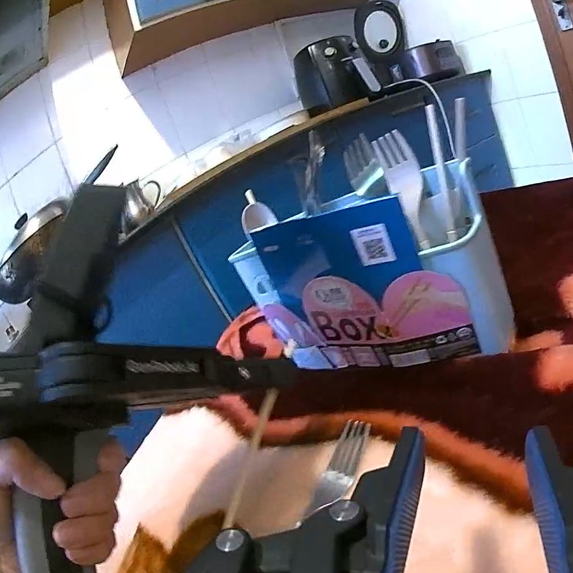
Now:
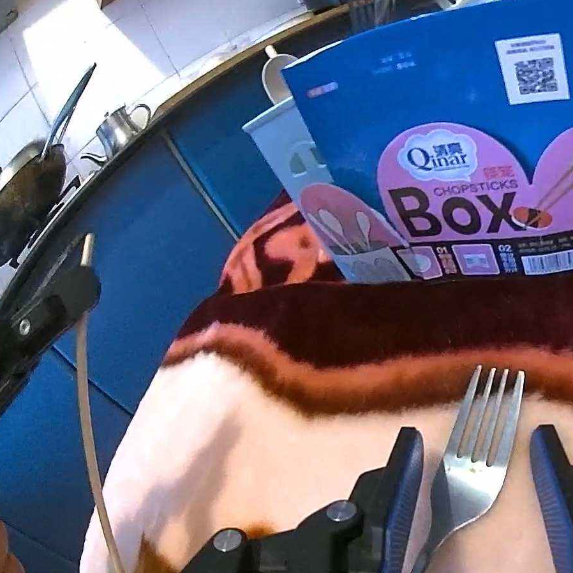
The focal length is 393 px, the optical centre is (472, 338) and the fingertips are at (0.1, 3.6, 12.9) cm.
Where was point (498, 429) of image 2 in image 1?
[350, 457]
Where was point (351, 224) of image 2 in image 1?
[293, 330]
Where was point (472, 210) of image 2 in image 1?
[355, 326]
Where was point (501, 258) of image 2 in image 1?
[378, 355]
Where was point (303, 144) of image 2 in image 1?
[263, 277]
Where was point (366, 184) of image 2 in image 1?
[298, 307]
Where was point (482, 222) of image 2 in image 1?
[361, 333]
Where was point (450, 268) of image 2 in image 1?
[351, 361]
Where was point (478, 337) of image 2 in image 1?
[356, 404]
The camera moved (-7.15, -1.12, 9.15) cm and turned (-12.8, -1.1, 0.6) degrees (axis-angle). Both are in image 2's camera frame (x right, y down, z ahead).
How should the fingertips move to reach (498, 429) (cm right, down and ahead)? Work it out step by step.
In image 1: (350, 457)
Lens distortion: too large to triangulate
Depth by eye ≈ 12.8 cm
Right of the camera = (x - centre x) · depth / focal length = (498 - 472) · 12.8 / 393 = 0.8 cm
Down from the camera = (y - centre y) · depth / focal length = (429 - 338) · 12.8 / 393 = 3.0 cm
From the fingertips = (right, down, depth) - fingertips = (0.8, 3.0, 12.8) - (0.1, 3.6, 12.9) = (0.7, -0.6, -0.1) cm
Would closing now pinch that exact spot? yes
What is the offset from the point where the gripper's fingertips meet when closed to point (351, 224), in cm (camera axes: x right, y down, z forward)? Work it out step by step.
In image 1: (293, 330)
Lens distortion: too large to triangulate
Depth by eye ≈ 17.3 cm
Right of the camera ≈ -5.7 cm
Down from the camera ≈ -5.4 cm
From the fingertips = (right, down, depth) - fingertips = (-5.7, -5.4, 17.3) - (0.1, 3.6, 12.9) = (-5.8, -9.0, 4.4) cm
Would closing now pinch that exact spot? no
